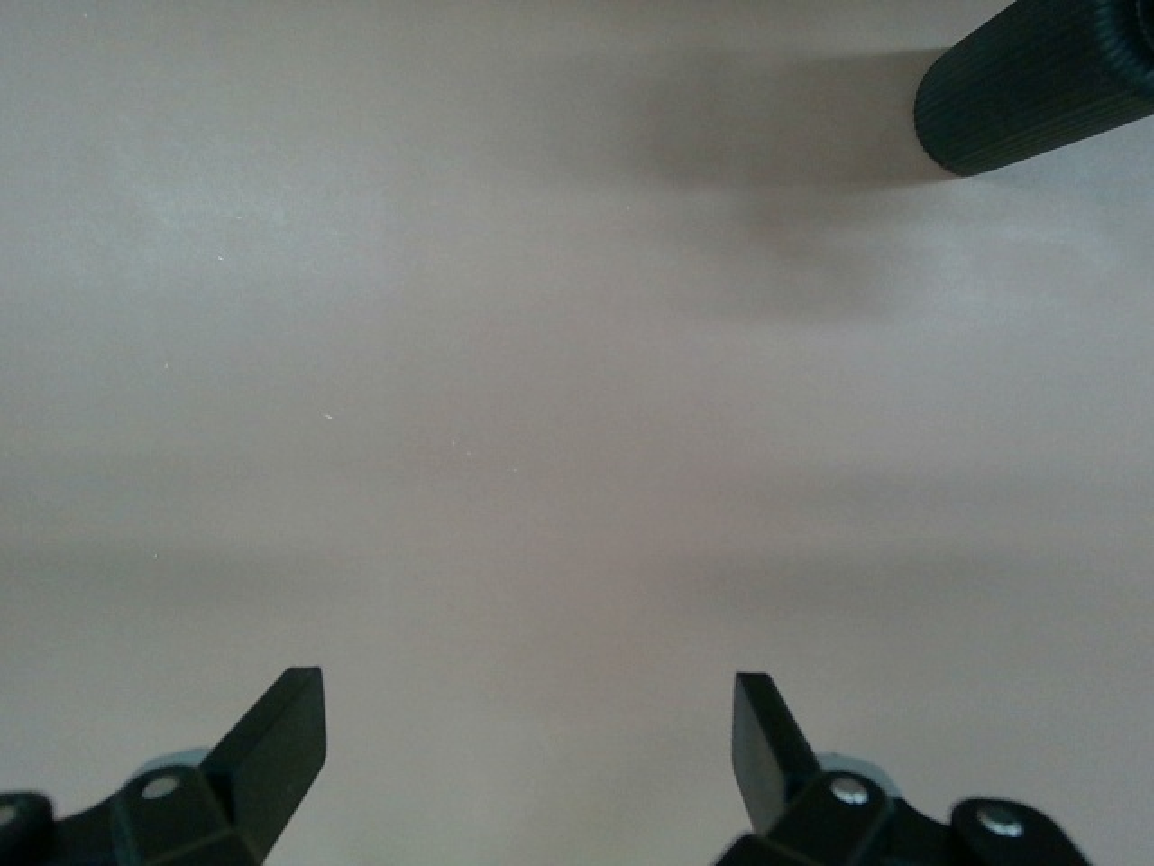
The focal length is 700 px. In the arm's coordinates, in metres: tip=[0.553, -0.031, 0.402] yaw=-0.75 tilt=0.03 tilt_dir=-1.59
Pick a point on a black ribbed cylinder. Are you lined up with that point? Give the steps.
Black ribbed cylinder: pixel (1052, 73)
Where the gripper would land: (554, 442)
Error right in the picture ~ 0.274 m
Error up in the picture ~ 0.220 m
Picture right, in the arm's axes = (cos(yaw), sin(yaw)) = (cos(-0.75), sin(-0.75)) = (0.732, -0.682)
Picture up, in the arm's axes = (-sin(yaw), cos(yaw)) = (0.682, 0.732)
Move = error right * picture right + error up * picture up = 0.274 * (0.732, -0.682) + 0.220 * (0.682, 0.732) = (0.351, -0.026) m
Goal = tip + move = (0.553, -0.031) + (0.351, -0.026) = (0.904, -0.057) m
Length of the move = sqrt(0.351**2 + (-0.026)**2) = 0.352 m
Lined up (within 0.02 m)? 0.352 >= 0.02, so no
